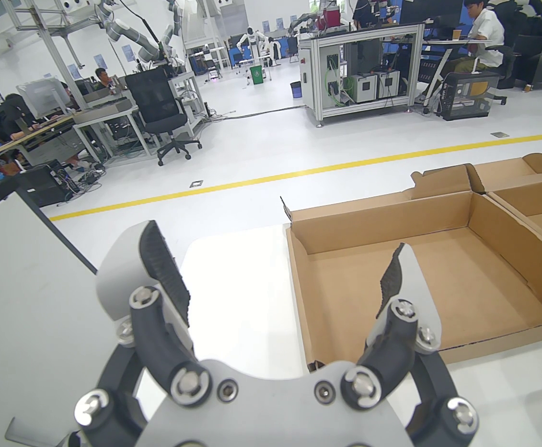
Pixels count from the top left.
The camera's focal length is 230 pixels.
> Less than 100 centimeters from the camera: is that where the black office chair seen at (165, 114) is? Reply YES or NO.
NO
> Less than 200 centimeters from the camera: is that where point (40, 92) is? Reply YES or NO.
NO
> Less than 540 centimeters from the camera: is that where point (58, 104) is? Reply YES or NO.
YES
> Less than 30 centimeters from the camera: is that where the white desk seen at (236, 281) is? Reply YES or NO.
NO
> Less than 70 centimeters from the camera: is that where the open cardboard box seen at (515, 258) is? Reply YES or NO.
YES
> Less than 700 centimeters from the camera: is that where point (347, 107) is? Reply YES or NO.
YES
